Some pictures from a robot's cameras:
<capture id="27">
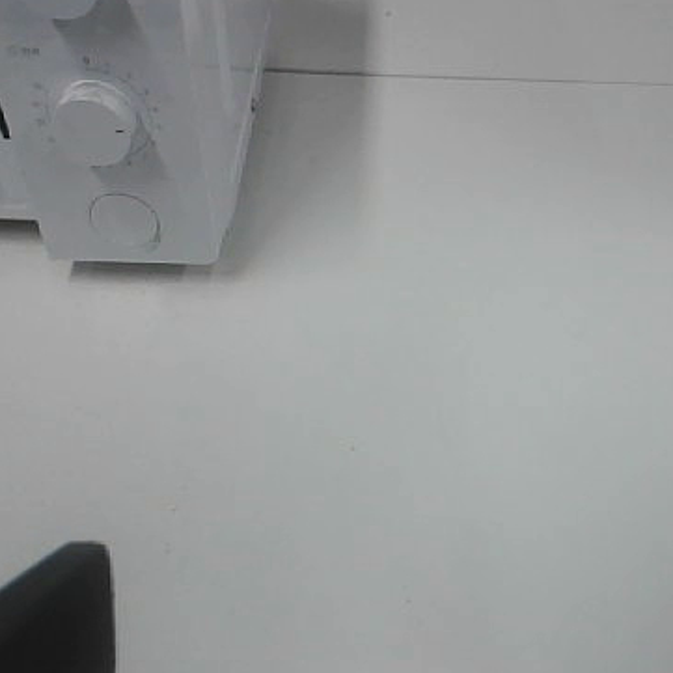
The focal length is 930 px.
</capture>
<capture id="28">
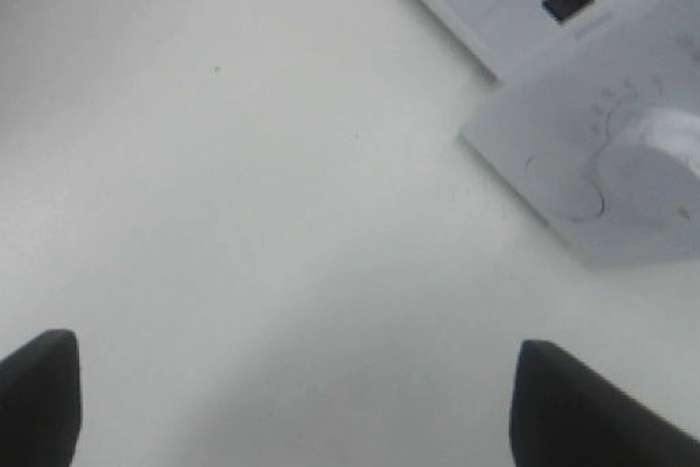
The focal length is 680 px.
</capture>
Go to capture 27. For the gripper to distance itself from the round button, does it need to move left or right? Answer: Right.
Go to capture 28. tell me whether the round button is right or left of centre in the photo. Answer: Right.
